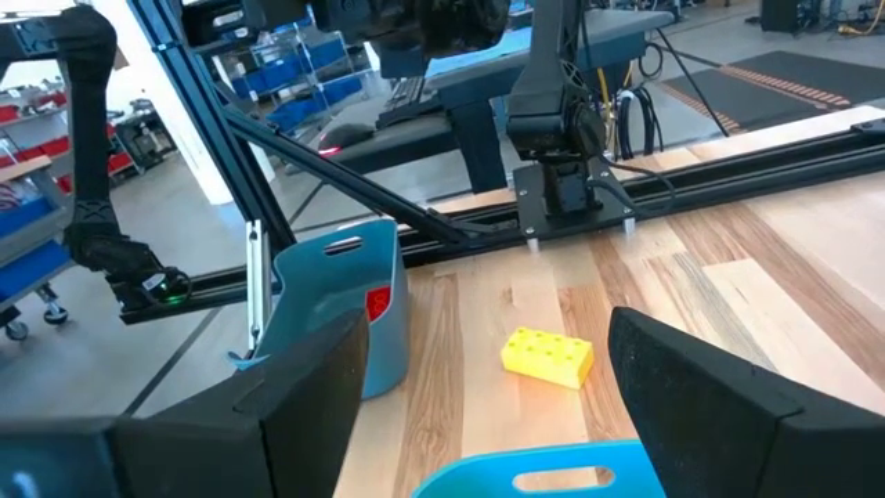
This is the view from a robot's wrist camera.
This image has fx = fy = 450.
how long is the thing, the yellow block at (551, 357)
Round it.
Around 0.07 m, longest side.
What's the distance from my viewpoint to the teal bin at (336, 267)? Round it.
About 0.52 m from the camera.
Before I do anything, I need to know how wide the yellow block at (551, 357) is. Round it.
About 0.04 m across.
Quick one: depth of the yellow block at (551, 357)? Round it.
It's 0.34 m away.
